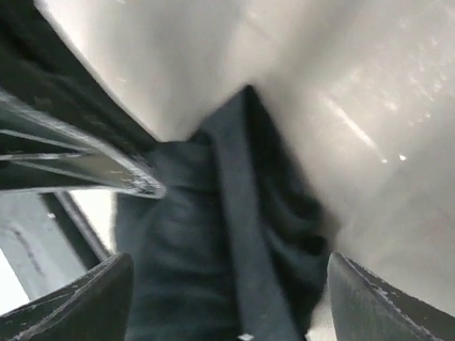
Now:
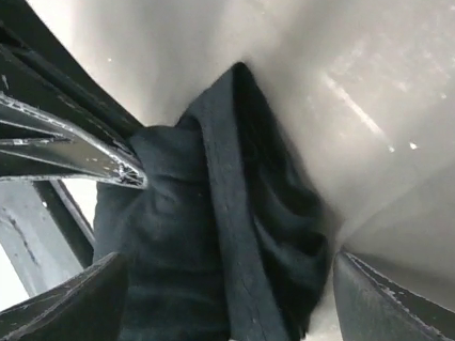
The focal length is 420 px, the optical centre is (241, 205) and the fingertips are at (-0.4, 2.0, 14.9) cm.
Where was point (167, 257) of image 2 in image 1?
[184, 260]
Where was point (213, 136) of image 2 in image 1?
[225, 150]
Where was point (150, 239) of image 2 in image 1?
[167, 245]
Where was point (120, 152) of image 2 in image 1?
[136, 166]
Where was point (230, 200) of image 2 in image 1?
[241, 207]
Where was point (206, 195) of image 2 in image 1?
[219, 203]
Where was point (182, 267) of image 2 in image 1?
[197, 269]
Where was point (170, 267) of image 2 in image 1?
[187, 270]
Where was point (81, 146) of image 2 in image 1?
[103, 160]
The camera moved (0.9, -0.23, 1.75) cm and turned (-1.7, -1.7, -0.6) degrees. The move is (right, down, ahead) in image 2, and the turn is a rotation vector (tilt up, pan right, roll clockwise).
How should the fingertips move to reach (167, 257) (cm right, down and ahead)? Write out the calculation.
In image 1: (184, 260)
Lens distortion: small
With the camera's turn undone = (184, 260) rotated by (1.7, 1.7, 0.6) degrees = (196, 247)
Disparity in x = 196 - 167 = 29 px
Pixels from centre = 196 - 241 = -45 px
Depth = (focal length × move right - pixels from centre × move ahead) / disparity = (420 × 0.9 - (-45) × 1.75) / 29 = (378 - (-78.75)) / 29 = 456.75 / 29 = 15.8 cm
Right of the camera = (x - centre x) × depth / focal length = (167 - 241) × 15.8 / 420 = -2.8 cm
Down from the camera = (y - centre y) × depth / focal length = (257 - 205) × 15.8 / 420 = 2.0 cm
From the fingertips = (right, down, depth) - fingertips = (-2.8, 2.0, 15.8) - (-0.4, 2.0, 14.9) = (-2.4, 0.0, 0.9) cm
Would the fingertips close on that exact spot? maybe
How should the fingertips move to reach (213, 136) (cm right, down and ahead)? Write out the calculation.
In image 1: (225, 150)
Lens distortion: small
With the camera's turn undone = (225, 150) rotated by (1.7, 1.7, 0.6) degrees = (238, 137)
Disparity in x = 238 - 213 = 25 px
Pixels from centre = 238 - 241 = -3 px
Depth = (focal length × move right - pixels from centre × move ahead) / disparity = (420 × 0.9 - (-3) × 1.75) / 25 = (378 - (-5.25)) / 25 = 383.25 / 25 = 15.3 cm
Right of the camera = (x - centre x) × depth / focal length = (213 - 241) × 15.3 / 420 = -1.0 cm
Down from the camera = (y - centre y) × depth / focal length = (136 - 205) × 15.3 / 420 = -2.5 cm
From the fingertips = (right, down, depth) - fingertips = (-1.0, -2.5, 15.3) - (-0.4, 2.0, 14.9) = (-0.6, -4.5, 0.4) cm
Would the fingertips close on that exact spot? no
